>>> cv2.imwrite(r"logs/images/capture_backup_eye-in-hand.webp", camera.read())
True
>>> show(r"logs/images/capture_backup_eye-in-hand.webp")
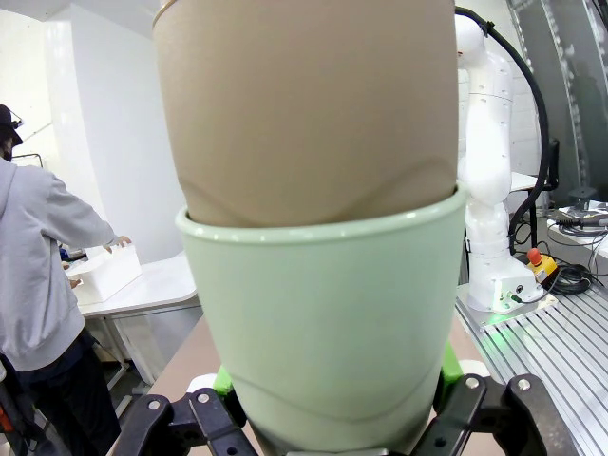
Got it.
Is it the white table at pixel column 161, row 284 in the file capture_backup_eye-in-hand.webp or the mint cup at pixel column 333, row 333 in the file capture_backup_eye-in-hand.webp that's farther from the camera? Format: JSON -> {"answer": "white table"}
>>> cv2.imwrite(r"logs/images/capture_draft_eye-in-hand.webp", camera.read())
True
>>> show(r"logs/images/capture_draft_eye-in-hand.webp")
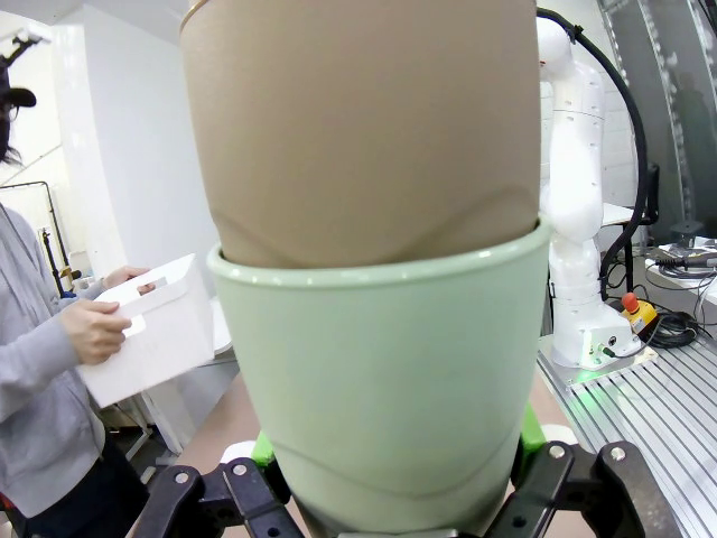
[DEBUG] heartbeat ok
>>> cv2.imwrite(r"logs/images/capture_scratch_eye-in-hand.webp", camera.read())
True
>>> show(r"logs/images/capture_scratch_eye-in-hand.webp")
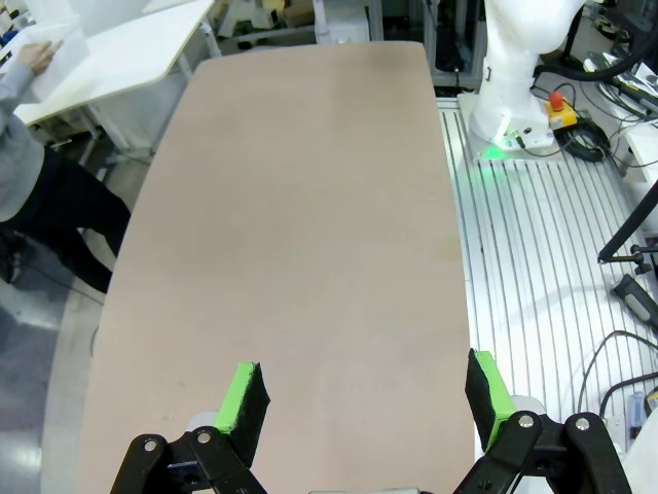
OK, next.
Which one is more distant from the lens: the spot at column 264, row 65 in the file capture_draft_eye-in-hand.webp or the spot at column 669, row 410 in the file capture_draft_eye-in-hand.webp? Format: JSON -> {"answer": "spot at column 669, row 410 in the file capture_draft_eye-in-hand.webp"}
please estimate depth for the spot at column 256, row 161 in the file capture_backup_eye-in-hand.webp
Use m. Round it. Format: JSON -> {"answer_m": 0.06}
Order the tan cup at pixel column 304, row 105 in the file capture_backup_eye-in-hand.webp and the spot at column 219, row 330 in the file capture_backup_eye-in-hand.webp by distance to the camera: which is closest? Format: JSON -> {"answer": "tan cup at pixel column 304, row 105 in the file capture_backup_eye-in-hand.webp"}
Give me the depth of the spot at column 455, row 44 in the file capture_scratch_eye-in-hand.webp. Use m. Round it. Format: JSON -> {"answer_m": 2.05}
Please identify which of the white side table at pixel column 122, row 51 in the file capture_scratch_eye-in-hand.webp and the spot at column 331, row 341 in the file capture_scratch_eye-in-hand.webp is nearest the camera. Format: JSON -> {"answer": "spot at column 331, row 341 in the file capture_scratch_eye-in-hand.webp"}
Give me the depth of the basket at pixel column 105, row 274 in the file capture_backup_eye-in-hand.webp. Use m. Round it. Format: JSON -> {"answer_m": 1.29}
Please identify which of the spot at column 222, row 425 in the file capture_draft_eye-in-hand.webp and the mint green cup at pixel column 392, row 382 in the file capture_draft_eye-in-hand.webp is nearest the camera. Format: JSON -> {"answer": "mint green cup at pixel column 392, row 382 in the file capture_draft_eye-in-hand.webp"}
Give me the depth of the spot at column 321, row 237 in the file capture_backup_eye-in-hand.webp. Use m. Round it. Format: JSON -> {"answer_m": 0.06}
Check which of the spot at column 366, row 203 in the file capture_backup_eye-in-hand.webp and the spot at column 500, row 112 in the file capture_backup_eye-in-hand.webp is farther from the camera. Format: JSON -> {"answer": "spot at column 500, row 112 in the file capture_backup_eye-in-hand.webp"}
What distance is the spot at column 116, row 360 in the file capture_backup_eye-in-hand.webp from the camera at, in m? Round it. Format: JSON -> {"answer_m": 2.29}
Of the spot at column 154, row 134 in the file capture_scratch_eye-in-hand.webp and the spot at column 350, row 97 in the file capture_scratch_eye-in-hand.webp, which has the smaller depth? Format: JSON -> {"answer": "spot at column 350, row 97 in the file capture_scratch_eye-in-hand.webp"}
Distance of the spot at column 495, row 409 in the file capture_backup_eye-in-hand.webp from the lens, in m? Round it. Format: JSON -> {"answer_m": 0.08}
